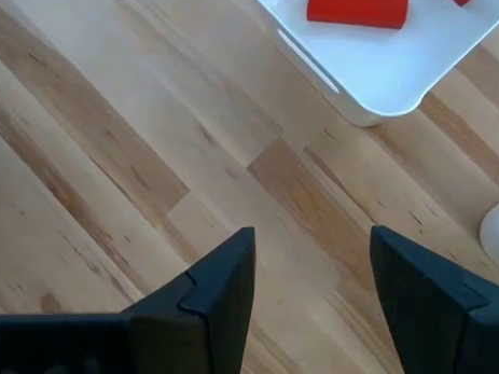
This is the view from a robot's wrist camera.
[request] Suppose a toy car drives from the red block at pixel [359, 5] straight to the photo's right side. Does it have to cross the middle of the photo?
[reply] no
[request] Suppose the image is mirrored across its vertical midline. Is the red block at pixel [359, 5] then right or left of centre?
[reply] left
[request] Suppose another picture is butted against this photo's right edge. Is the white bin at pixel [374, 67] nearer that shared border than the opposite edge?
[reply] yes
